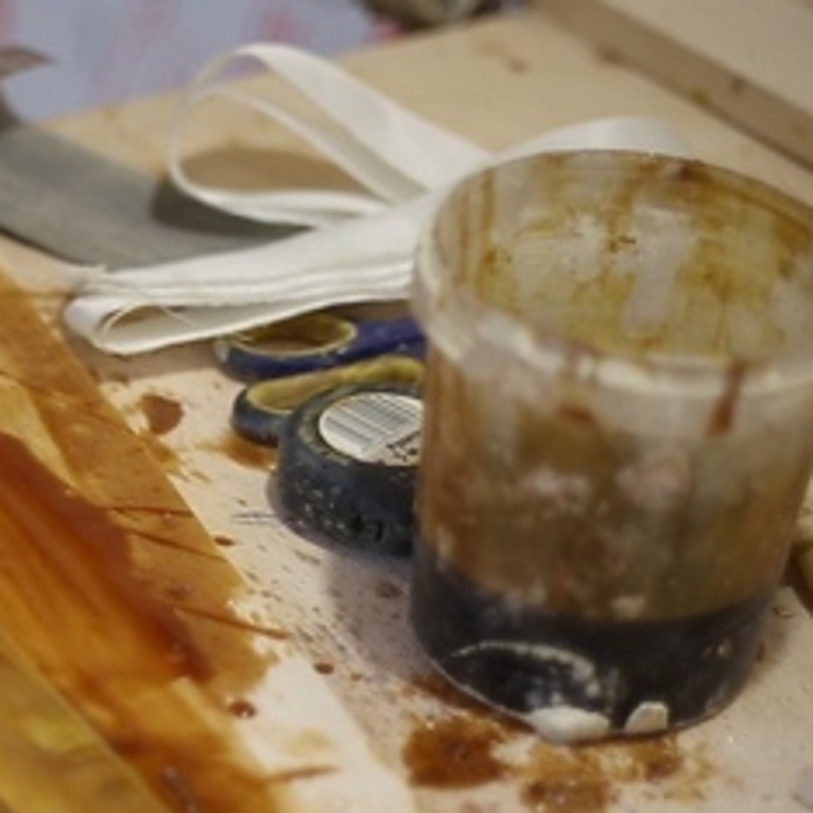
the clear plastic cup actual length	14.9 cm
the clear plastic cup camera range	72.3 cm
